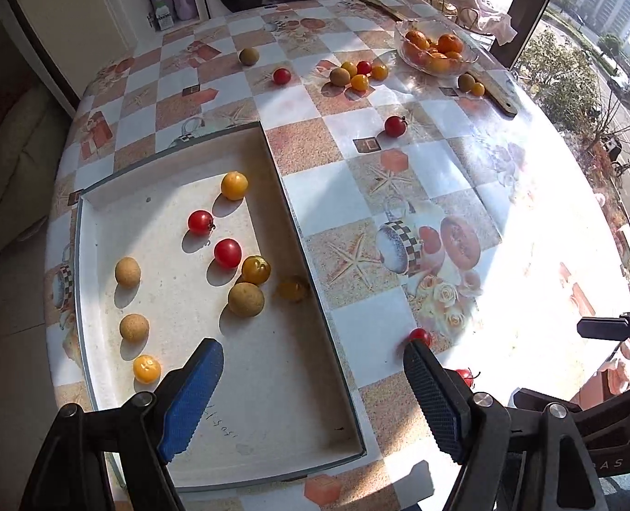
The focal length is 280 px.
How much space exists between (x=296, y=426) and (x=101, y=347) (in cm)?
19.3

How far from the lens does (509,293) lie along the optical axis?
0.227 meters

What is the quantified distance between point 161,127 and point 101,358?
273 millimetres

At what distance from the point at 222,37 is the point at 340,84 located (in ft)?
0.839

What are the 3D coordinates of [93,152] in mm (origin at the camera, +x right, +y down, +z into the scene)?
(-298, -143, 278)

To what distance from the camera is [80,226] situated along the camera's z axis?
0.213 metres

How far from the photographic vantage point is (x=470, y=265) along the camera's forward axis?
23.6cm

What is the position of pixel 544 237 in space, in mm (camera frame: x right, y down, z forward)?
(264, -24, 247)

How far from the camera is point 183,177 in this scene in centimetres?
26.1

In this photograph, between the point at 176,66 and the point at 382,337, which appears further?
the point at 176,66

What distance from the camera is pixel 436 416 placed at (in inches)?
2.95

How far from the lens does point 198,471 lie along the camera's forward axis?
0.563 feet

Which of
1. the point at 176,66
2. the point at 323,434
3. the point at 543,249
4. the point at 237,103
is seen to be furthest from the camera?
the point at 176,66

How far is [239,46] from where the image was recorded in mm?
346

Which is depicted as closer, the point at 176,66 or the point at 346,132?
the point at 346,132

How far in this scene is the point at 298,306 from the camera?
22.0 centimetres

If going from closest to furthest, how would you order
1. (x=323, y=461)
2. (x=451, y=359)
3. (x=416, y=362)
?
(x=416, y=362) → (x=323, y=461) → (x=451, y=359)

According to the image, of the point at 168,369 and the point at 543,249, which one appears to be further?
the point at 543,249

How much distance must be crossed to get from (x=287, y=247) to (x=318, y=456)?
0.172 metres

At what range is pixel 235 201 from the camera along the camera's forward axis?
25.0cm

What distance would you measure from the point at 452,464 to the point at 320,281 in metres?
0.206

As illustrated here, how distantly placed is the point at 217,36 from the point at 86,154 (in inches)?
11.53

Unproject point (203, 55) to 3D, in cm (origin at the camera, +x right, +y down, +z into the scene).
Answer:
(-17.5, -32.1, 34.2)
